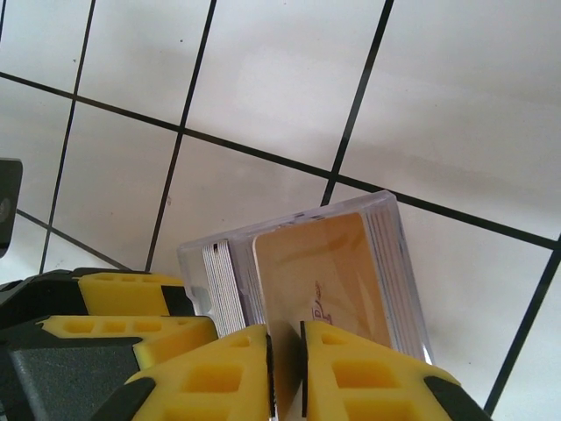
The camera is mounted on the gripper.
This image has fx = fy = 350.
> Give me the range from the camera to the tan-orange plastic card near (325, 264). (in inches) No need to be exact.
5 inches
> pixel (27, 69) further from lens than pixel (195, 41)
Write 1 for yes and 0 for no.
1
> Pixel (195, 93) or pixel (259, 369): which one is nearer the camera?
Pixel (259, 369)
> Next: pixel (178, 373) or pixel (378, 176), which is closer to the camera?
Pixel (178, 373)
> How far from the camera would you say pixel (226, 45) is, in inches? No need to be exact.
8 inches
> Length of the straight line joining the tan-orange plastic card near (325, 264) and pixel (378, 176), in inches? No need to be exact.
3 inches
